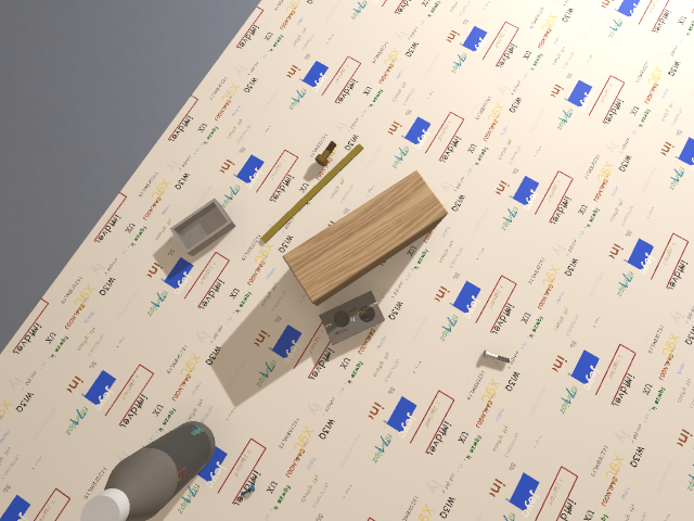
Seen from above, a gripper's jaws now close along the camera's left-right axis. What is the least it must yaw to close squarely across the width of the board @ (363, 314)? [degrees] 66 degrees
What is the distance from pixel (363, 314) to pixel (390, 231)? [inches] 4.6 inches
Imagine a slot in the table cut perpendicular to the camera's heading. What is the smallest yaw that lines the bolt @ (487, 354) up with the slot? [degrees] 17 degrees
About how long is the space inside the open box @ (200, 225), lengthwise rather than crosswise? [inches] 2.4 inches
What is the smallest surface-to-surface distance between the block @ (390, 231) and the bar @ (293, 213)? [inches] 1.8 inches
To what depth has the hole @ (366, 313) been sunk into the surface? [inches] 0.6 inches
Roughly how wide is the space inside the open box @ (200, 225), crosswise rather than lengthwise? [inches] 1.3 inches
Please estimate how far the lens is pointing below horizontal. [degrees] 80 degrees
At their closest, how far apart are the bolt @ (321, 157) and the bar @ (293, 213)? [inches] 0.4 inches
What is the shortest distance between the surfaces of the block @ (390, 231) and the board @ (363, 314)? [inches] 0.5 inches
